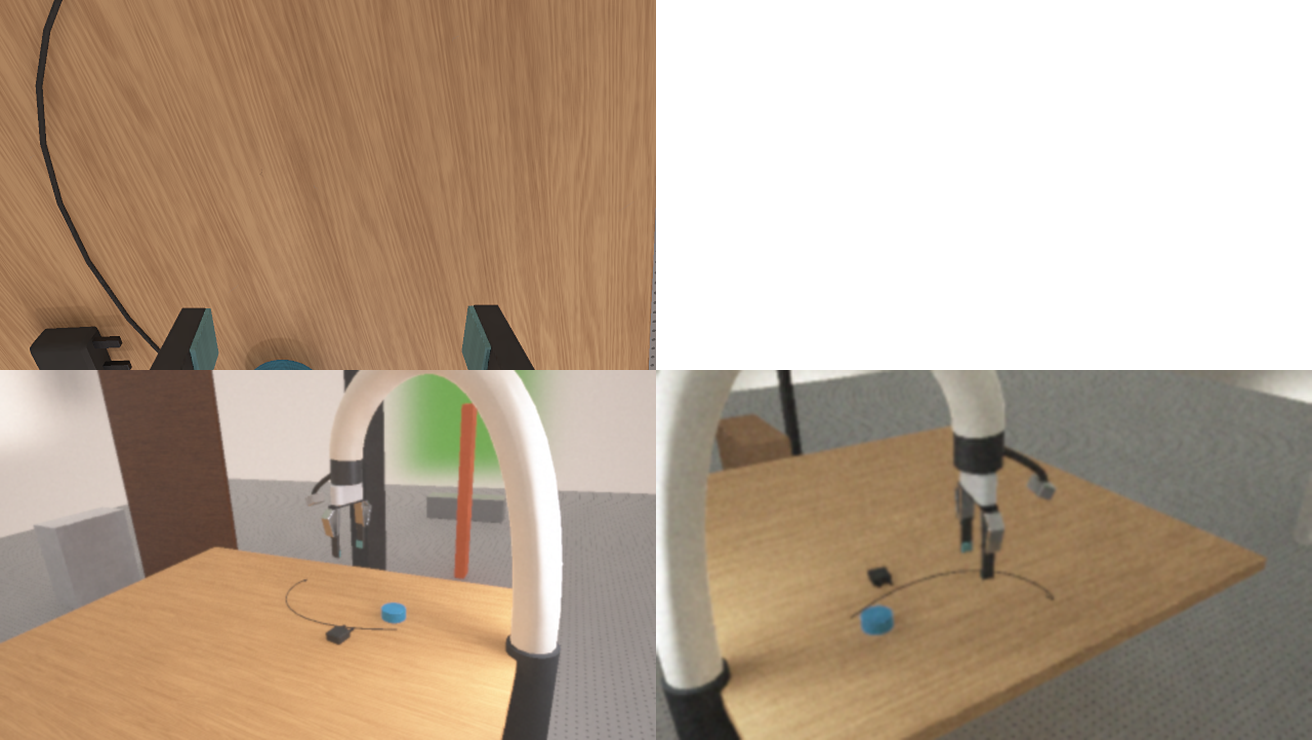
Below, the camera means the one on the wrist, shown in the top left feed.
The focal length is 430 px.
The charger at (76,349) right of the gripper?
No
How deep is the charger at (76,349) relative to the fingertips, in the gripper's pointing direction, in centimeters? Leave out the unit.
9.4
